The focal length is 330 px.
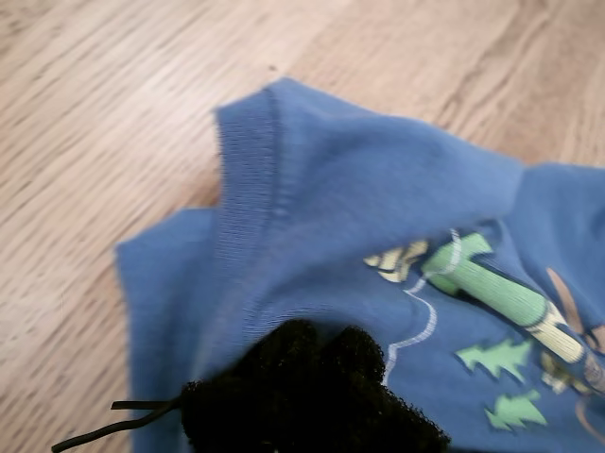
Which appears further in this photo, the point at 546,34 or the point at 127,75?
the point at 546,34

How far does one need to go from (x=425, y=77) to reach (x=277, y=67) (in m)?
0.09

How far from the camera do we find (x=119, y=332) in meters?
0.12

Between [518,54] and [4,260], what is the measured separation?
294 mm

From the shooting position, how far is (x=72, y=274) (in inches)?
4.64

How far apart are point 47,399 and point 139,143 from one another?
0.10m

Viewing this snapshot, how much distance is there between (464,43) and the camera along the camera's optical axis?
20.0 centimetres

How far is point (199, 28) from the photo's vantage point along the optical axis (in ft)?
0.46

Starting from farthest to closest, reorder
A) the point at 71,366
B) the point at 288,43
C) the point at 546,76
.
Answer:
the point at 546,76 > the point at 288,43 > the point at 71,366

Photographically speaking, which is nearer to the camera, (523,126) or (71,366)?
(71,366)

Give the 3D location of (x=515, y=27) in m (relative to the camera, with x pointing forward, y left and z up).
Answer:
(0.219, -0.142, 0.132)

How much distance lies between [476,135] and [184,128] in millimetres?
163

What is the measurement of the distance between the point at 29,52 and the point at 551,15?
0.32m

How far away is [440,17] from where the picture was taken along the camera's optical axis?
0.20m

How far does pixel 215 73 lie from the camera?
0.14m

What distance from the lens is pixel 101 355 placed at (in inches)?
4.61

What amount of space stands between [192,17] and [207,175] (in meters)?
0.07

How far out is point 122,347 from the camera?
0.391ft

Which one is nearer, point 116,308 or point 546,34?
point 116,308

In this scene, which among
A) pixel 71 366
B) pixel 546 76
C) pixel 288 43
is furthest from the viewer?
pixel 546 76

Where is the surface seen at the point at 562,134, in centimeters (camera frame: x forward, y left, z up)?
(22.1, -17.5, 6.1)

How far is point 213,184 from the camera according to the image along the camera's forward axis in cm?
14.0

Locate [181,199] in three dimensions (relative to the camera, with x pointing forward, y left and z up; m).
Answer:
(0.136, 0.050, 0.010)
